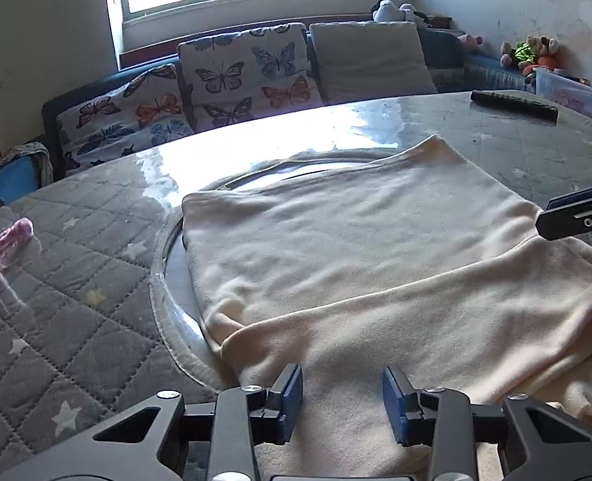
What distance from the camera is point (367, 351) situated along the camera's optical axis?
17.2 cm

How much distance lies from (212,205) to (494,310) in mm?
246

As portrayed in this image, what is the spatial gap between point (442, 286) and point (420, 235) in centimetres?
8.2

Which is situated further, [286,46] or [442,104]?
[286,46]

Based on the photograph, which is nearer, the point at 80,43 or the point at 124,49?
the point at 80,43

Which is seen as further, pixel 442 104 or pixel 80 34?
pixel 80 34

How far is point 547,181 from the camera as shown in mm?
337

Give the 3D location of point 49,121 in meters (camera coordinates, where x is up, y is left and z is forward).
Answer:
(0.588, 1.184, 1.475)

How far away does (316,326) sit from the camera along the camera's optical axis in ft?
0.616

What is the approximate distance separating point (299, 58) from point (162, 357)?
1.735 meters

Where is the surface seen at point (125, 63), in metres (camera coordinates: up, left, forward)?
(0.962, 0.935, 1.754)

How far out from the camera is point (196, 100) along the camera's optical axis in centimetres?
161.0

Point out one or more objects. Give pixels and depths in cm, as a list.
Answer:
- butterfly-cushion sofa (238,75): 160.6 cm
- grey quilted star cover (43,331): 23.8 cm
- black remote (514,107): 55.9 cm
- cream garment (366,270): 25.0 cm

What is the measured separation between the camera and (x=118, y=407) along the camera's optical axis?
0.180 m

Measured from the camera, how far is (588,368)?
0.141 meters

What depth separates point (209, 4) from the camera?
6.839 ft

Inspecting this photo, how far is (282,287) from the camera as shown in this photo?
9.67 inches

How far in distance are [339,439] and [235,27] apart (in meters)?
2.419
